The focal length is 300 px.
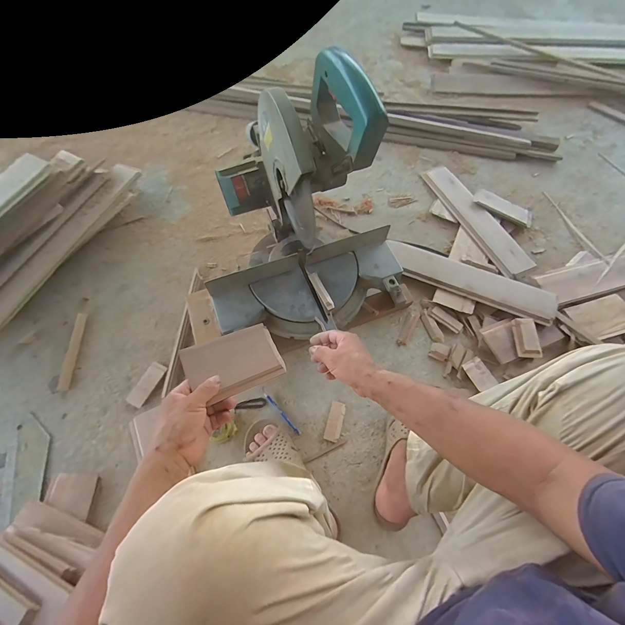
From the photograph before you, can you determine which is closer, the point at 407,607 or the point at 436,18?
the point at 407,607

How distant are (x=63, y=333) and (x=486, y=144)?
1.423 meters

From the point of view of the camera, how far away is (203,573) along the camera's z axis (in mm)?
180

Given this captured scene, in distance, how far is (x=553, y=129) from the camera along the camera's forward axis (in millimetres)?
1125

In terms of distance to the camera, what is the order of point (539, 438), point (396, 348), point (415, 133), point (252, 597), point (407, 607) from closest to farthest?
point (252, 597) → point (407, 607) → point (539, 438) → point (396, 348) → point (415, 133)

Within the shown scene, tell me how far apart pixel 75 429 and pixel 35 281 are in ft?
1.347

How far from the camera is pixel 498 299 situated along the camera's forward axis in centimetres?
78.1

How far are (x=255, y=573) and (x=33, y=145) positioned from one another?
1476 millimetres

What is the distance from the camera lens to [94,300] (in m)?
0.803

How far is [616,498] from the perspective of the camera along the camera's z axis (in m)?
0.247

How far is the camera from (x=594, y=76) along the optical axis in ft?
3.987

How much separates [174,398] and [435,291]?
67.0 cm

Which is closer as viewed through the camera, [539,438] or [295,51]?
[539,438]

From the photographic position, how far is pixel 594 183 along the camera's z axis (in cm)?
102.2

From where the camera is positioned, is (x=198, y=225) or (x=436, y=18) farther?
(x=436, y=18)

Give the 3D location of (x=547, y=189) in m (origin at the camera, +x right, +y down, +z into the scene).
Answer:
(0.777, -0.407, 1.002)

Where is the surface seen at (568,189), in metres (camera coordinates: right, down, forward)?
(0.850, -0.407, 1.007)

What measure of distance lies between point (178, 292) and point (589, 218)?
1257mm

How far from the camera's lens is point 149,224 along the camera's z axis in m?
0.911

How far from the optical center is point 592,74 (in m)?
1.218

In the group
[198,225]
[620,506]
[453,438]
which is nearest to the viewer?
[620,506]

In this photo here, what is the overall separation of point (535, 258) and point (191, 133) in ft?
3.938

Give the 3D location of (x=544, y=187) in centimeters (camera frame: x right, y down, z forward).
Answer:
(76.6, -41.3, 100.2)
